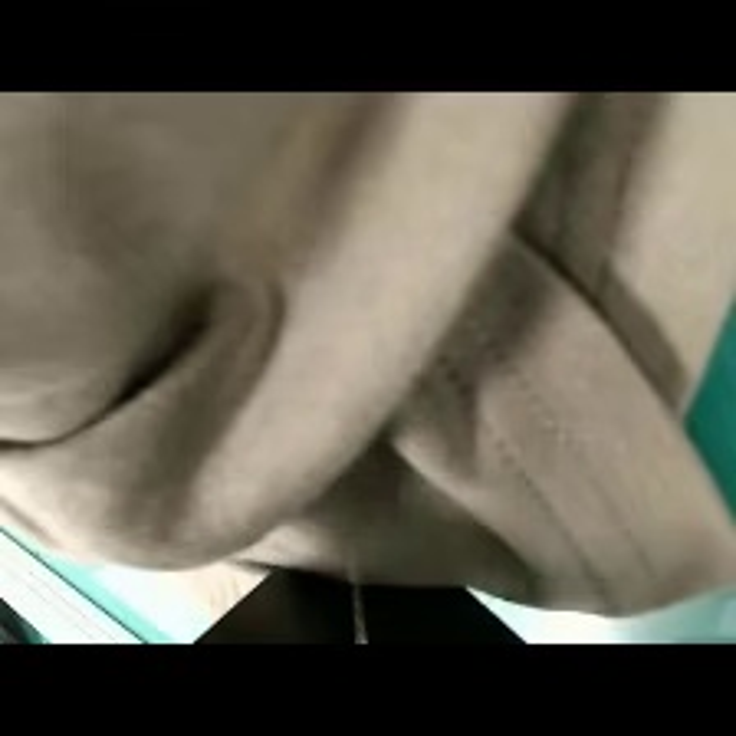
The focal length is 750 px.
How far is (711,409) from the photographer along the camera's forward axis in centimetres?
12.7

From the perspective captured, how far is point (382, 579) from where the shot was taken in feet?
0.464

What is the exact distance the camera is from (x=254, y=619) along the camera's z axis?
0.135m

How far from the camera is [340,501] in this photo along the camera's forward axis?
0.444ft

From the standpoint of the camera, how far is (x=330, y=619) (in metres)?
0.140

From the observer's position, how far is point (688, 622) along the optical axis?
0.152m

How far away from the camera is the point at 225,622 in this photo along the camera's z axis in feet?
0.439
